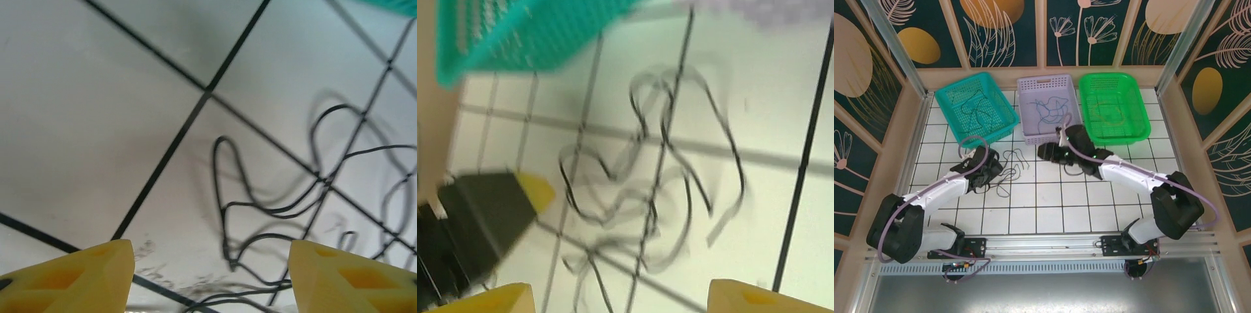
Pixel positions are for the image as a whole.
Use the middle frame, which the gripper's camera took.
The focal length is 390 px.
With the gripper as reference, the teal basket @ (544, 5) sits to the left.
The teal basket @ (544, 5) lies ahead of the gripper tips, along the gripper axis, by 21.4 centimeters.
